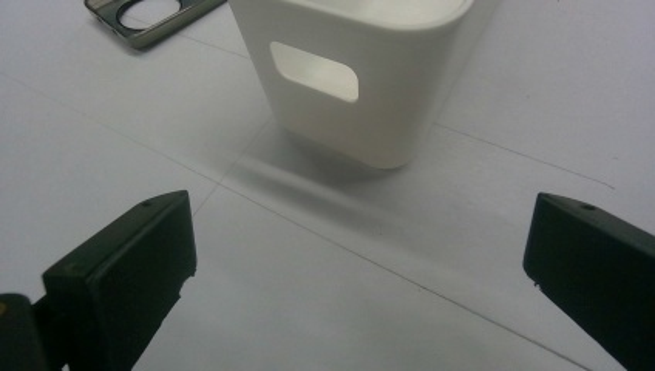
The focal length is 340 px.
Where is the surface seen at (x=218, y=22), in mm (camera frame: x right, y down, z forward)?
(-86, -129, 265)

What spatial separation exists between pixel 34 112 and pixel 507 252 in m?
0.310

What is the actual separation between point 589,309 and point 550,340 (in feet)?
0.288

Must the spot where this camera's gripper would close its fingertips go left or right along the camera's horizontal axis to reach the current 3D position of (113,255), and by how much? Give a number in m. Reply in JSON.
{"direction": "left", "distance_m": 0.048}

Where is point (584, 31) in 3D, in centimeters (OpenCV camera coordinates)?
(17.9, -10.6, 23.1)

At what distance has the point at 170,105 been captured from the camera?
0.224 meters

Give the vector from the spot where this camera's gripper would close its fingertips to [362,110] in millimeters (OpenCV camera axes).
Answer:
(6, -38, 30)

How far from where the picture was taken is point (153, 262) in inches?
2.86

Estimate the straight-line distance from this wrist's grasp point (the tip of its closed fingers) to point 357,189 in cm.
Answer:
7.2

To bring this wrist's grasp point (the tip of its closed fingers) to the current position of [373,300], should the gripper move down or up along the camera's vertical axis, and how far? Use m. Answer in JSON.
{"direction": "down", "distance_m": 0.047}

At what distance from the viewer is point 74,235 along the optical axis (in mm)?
183

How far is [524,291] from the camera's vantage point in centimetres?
15.3

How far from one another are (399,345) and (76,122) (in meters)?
0.241

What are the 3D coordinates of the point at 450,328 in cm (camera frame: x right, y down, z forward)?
(5.5, 6.4, 14.8)

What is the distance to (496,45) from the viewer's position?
230 millimetres

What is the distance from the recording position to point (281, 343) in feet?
0.492

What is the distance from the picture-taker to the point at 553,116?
0.199m

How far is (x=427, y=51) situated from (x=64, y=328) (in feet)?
0.371

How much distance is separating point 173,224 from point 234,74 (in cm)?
17.8

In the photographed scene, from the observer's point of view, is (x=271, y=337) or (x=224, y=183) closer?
(x=271, y=337)

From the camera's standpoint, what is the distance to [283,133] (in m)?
0.206

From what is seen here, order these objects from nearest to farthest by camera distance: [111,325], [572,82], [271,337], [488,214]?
[111,325] < [271,337] < [488,214] < [572,82]

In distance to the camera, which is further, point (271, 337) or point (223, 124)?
point (223, 124)

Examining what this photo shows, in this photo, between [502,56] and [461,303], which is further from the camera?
[502,56]

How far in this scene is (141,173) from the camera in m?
0.199

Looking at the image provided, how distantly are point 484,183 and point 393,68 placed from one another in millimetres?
99

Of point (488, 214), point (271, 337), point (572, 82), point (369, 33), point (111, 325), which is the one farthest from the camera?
point (572, 82)
